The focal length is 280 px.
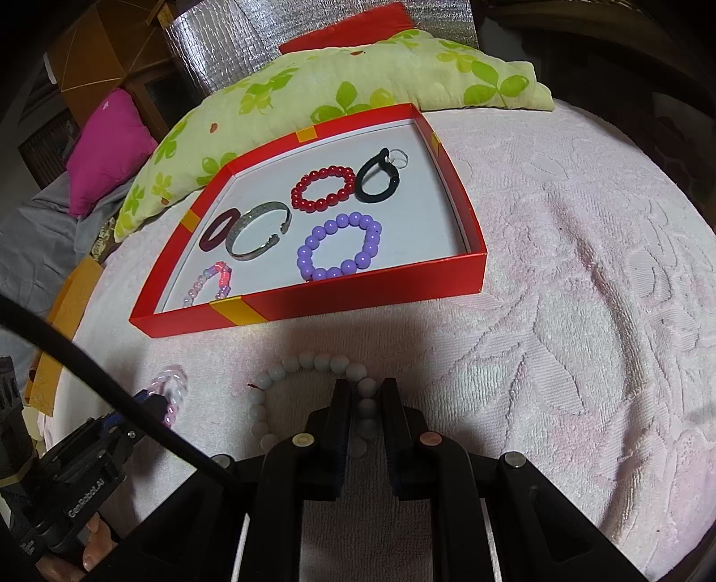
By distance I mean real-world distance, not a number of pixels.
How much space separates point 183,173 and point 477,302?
19.43 inches

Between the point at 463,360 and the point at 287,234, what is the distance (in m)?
0.15

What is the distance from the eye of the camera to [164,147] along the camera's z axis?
0.35m

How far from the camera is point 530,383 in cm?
10.5

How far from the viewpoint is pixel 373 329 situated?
14.2cm

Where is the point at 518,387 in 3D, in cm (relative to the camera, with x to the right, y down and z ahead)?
(6.9, 3.2, 10.6)

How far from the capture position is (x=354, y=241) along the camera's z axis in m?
0.17

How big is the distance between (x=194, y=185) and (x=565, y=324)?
53.4 centimetres

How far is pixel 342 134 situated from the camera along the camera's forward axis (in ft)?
0.94

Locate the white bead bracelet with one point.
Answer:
[304, 363]

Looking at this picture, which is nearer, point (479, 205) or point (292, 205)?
point (479, 205)

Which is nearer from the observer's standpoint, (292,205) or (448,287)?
(448,287)

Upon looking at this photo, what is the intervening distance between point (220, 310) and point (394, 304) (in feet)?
0.33

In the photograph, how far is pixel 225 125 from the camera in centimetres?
32.0

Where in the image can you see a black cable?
(90, 372)

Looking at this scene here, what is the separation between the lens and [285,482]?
61mm

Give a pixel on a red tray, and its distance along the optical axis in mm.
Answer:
(372, 296), 139 mm

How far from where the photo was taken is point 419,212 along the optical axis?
0.18 meters

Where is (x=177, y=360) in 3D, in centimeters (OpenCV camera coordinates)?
(-13.9, 3.4, 17.1)

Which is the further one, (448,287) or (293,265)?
(293,265)
